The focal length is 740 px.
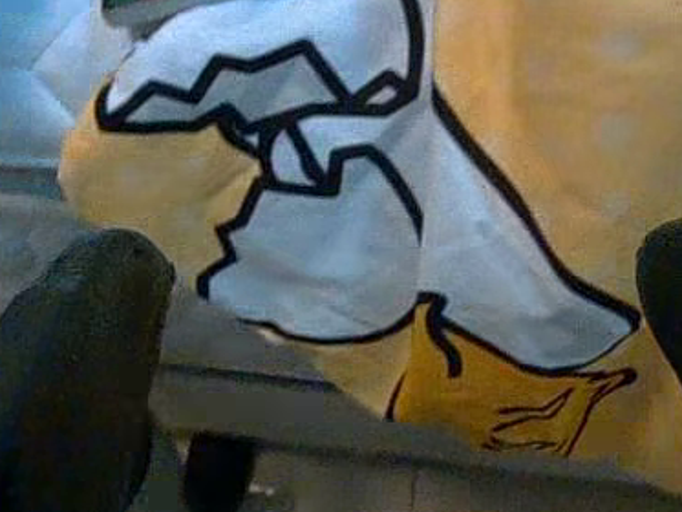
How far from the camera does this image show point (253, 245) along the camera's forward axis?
34.7cm

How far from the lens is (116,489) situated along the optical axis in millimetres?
85

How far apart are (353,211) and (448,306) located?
0.188 ft

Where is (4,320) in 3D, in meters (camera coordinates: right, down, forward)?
(-0.034, 0.007, 0.077)

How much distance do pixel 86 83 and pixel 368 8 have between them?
5.34 inches

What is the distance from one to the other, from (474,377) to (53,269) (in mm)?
284

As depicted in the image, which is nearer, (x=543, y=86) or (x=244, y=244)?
(x=543, y=86)

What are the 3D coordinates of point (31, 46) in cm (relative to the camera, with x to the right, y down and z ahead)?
(-14.1, -9.5, 33.7)

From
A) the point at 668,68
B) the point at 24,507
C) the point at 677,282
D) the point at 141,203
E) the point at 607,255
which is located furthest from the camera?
the point at 141,203

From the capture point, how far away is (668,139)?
0.24 m

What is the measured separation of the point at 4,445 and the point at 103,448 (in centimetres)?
1.9

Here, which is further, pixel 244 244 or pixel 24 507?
pixel 244 244

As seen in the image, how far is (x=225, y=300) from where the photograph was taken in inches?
14.53

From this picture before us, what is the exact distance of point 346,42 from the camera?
0.955ft

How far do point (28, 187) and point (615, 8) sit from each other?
296 millimetres

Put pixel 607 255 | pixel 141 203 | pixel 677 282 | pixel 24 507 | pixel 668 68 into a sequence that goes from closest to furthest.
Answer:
pixel 24 507 → pixel 677 282 → pixel 668 68 → pixel 607 255 → pixel 141 203

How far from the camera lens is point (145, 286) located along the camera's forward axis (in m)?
0.09

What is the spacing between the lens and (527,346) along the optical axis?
319mm

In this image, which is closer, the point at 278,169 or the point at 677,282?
the point at 677,282

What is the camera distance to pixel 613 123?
0.784 feet

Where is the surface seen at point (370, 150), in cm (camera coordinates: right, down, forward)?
(1.2, -4.3, 30.6)

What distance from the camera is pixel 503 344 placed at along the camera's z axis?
1.061 ft

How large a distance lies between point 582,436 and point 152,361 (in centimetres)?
33.0
